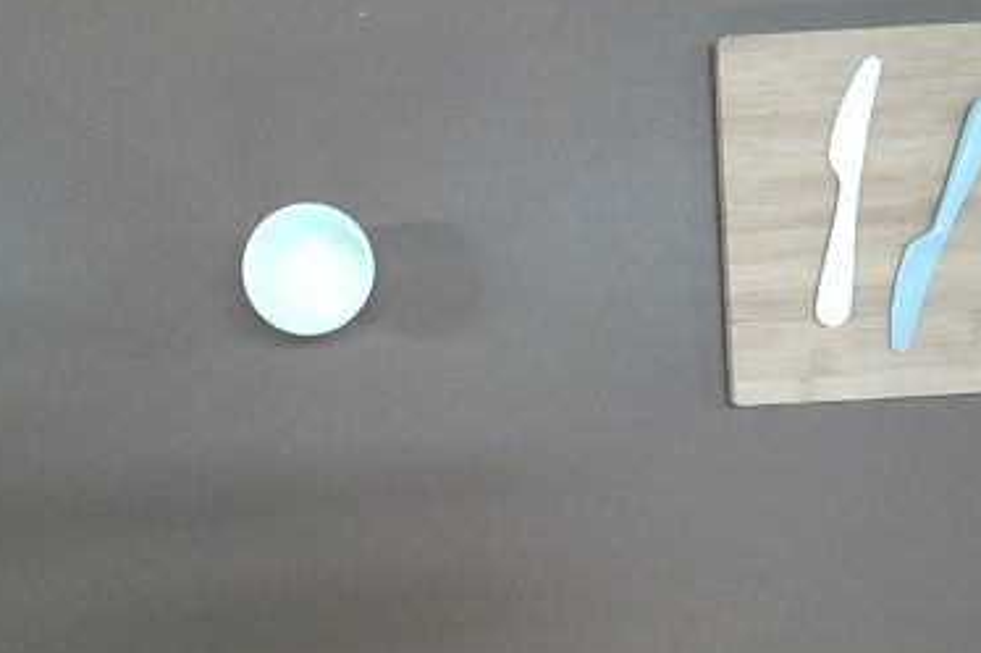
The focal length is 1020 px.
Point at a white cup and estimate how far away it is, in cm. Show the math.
Location: (308, 260)
Opposite edges: (242, 268), (373, 268)
Span in pixels = 373 − 242 = 131 px
Real span ≈ 7.7 cm
Depth = focal length × real span ÷ span in pixels = 1020 × 7.7 ÷ 131 = 60.0 cm
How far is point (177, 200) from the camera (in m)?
0.67
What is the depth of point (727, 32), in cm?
66.0
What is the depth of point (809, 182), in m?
0.65
